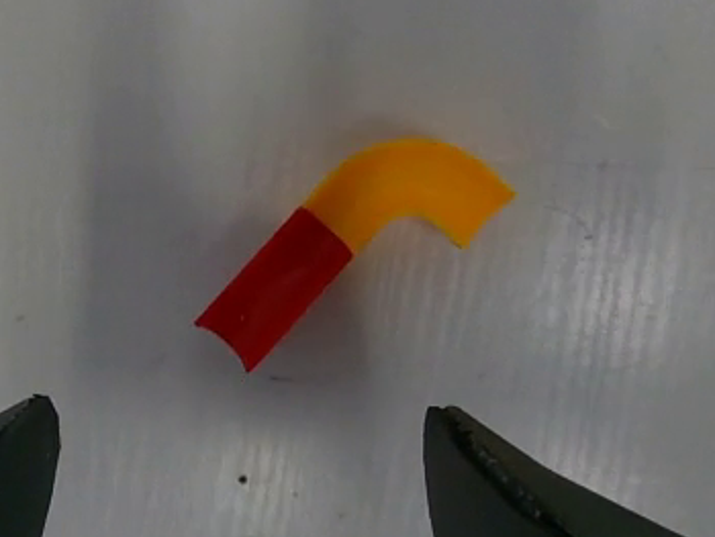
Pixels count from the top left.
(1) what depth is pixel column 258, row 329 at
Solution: 6.6 in
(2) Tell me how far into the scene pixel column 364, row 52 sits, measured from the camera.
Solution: 7.2 in
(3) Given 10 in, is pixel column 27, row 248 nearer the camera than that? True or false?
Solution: true
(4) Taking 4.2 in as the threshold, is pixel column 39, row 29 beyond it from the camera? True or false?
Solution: true
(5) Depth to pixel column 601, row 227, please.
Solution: 7.4 in
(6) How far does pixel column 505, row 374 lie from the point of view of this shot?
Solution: 7.6 in
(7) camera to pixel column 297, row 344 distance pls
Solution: 7.5 in
